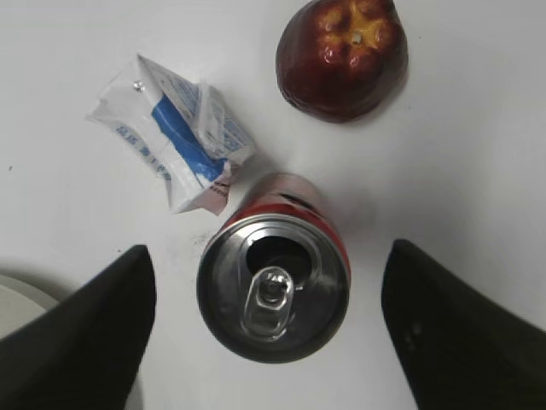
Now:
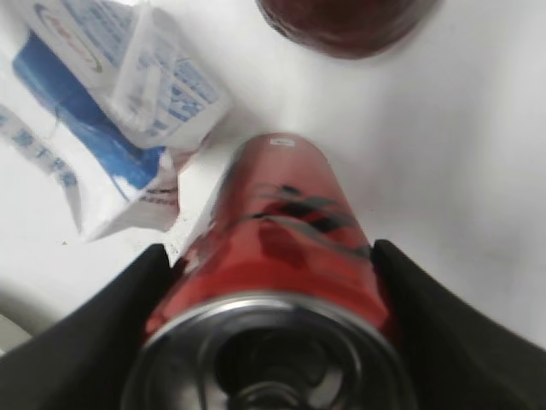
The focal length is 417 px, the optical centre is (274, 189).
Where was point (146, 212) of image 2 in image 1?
[211, 198]
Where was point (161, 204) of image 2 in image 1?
[219, 194]
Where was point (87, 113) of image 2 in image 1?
[187, 137]
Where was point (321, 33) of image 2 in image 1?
[318, 105]
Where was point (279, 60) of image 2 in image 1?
[290, 123]
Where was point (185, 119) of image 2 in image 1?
[232, 150]
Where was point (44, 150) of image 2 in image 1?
[154, 160]
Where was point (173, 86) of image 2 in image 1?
[224, 132]
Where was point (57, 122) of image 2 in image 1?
[168, 142]
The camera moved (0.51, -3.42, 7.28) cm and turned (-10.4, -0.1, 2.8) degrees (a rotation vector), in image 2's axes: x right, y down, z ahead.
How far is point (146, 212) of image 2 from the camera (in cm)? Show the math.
Match in image 1: (211, 198)
Lens distortion: small
Corrected for the turn = (211, 198) rotated by (10.4, 0.1, -2.8) degrees = (210, 125)
Disparity in y = 125 - 212 = -87 px
Pixels from centre = 125 - 189 = -64 px
Depth = (focal length * move down - pixels from centre * move ahead) / disparity = (417 * (-3.42) - (-64) * 7.28) / (-87) = (-1426.14 - (-465.92)) / (-87) = -960.22 / (-87) = 11.0 cm
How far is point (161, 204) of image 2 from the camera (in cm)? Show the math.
Match in image 1: (219, 194)
Lens distortion: small
Corrected for the turn = (219, 194) rotated by (10.4, 0.1, -2.8) degrees = (217, 120)
Disparity in y = 120 - 204 = -84 px
Pixels from centre = 120 - 189 = -69 px
Depth = (focal length * move down - pixels from centre * move ahead) / disparity = (417 * (-3.42) - (-69) * 7.28) / (-84) = (-1426.14 - (-502.32)) / (-84) = -923.82 / (-84) = 11.0 cm
